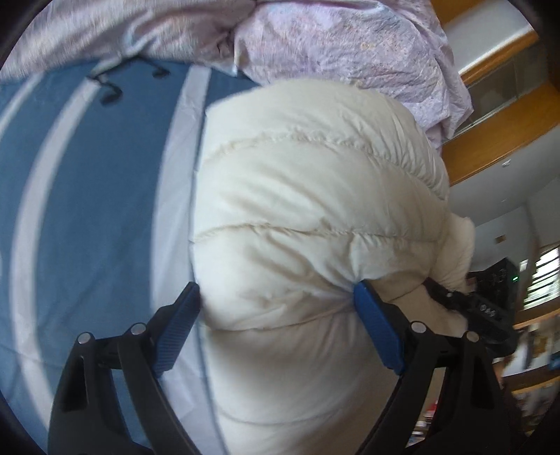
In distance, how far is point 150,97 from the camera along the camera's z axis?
16.9 cm

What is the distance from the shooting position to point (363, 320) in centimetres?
9.5

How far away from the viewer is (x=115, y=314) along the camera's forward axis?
10.3 centimetres

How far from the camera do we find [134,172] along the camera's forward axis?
0.465 ft

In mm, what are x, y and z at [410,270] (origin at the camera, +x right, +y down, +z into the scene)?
(85, 28, 121)

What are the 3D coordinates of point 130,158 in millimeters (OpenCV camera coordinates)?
(-125, -58, 143)

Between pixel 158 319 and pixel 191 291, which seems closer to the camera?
pixel 158 319

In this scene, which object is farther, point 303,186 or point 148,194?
point 148,194

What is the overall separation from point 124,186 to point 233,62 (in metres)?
0.23

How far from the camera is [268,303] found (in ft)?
0.30

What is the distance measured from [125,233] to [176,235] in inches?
1.69

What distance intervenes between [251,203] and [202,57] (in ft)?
0.85

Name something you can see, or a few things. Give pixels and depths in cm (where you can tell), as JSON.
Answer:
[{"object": "crumpled lilac quilt", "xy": [350, 46]}, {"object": "blue-and-white striped sheet", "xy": [87, 209]}, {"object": "cream puffer jacket", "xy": [308, 209], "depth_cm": 9.5}]

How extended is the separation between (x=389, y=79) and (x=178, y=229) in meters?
0.35

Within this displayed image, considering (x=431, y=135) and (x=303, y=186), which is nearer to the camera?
(x=303, y=186)

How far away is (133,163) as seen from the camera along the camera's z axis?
143 millimetres

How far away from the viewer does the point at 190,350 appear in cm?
11.0

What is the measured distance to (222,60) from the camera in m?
0.22
